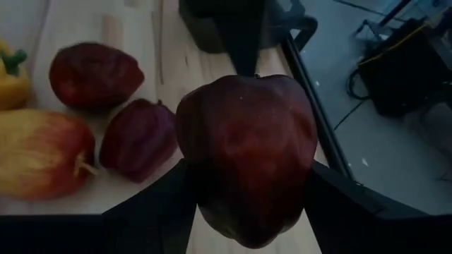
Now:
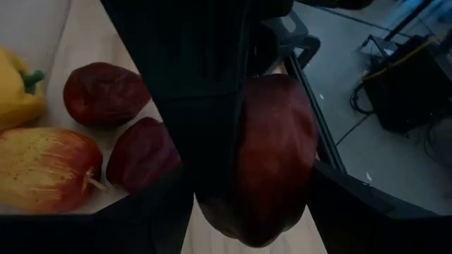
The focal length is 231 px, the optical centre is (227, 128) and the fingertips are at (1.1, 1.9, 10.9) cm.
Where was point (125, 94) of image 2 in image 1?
[116, 75]
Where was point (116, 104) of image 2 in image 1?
[107, 85]
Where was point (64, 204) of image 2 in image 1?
[55, 190]
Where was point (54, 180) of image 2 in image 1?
[42, 164]
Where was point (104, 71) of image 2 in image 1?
[93, 51]
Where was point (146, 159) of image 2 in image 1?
[141, 142]
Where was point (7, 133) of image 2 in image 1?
out of view
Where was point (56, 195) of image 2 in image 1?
[46, 179]
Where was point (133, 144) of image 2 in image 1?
[126, 126]
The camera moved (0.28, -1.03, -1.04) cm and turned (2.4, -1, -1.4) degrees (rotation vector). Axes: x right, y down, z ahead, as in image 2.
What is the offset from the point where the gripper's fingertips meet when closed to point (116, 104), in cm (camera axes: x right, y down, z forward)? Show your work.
In image 1: (107, 85)
Lens distortion: small, but the parallax is too slight for a reliable depth
Depth by eye ≈ 23.5 cm
Right of the camera = (x − centre x) × depth ÷ focal length = (116 − 227) × 23.5 ÷ 231 = -11.3 cm
Down from the camera = (y − centre y) × depth ÷ focal length = (104 − 128) × 23.5 ÷ 231 = -2.4 cm
Offset = (right, down, depth) − fingertips = (-11.3, -2.4, 23.5) − (1.1, 1.9, 10.9) = (-12.4, -4.3, 12.6) cm
Would the fingertips close on that exact spot? no
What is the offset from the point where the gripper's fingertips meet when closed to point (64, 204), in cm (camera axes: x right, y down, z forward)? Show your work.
In image 1: (55, 190)
Lens distortion: small
With the camera's turn undone = (55, 190) rotated by (-2.4, 1, 1.4) degrees = (58, 195)
Shift in y = 195 − 204 = -9 px, too small to triangulate
Depth by eye ≈ 18.4 cm
Right of the camera ≈ -13.2 cm
Down from the camera ≈ 6.2 cm
Offset = (right, down, depth) − fingertips = (-13.2, 6.2, 18.4) − (1.1, 1.9, 10.9) = (-14.3, 4.3, 7.5) cm
Would the fingertips close on that exact spot? no
